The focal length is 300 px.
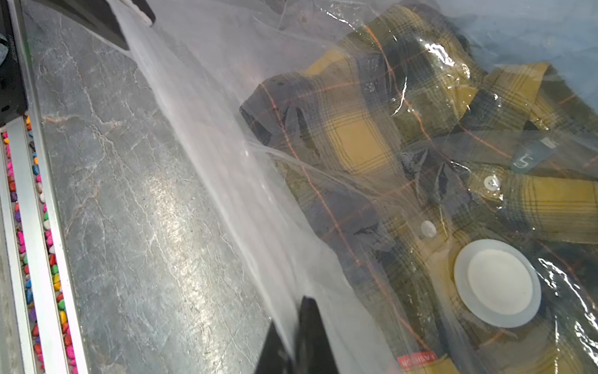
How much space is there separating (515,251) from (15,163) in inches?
19.87

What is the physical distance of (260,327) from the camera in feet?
0.92

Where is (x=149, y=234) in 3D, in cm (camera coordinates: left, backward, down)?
(15.3, -30.5, 4.4)

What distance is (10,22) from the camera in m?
0.37

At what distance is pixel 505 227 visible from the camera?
23.8cm

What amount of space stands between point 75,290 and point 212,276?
141 mm

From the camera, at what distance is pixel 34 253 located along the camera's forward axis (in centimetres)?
31.4

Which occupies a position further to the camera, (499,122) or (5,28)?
(5,28)

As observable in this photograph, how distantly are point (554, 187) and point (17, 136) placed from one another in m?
0.54

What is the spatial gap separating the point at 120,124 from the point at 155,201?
0.332 ft

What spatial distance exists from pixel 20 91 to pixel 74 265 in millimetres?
220

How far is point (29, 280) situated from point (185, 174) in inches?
7.39

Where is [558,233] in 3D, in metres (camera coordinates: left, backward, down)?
(-0.184, -0.223, 0.029)

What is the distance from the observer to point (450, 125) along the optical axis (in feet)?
0.84

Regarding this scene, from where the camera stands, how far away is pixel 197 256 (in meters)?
0.30

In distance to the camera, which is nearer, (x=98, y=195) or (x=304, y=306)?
(x=304, y=306)

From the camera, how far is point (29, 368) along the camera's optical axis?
11.46 inches

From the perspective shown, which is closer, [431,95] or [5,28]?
[431,95]

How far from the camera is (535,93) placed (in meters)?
0.24

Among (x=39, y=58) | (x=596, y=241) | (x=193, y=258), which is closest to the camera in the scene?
(x=596, y=241)

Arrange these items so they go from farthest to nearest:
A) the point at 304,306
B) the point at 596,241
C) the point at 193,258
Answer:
1. the point at 193,258
2. the point at 596,241
3. the point at 304,306

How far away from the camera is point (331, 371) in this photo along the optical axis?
71 mm

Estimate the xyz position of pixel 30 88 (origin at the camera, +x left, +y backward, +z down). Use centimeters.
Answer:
(34.1, -35.4, -11.7)
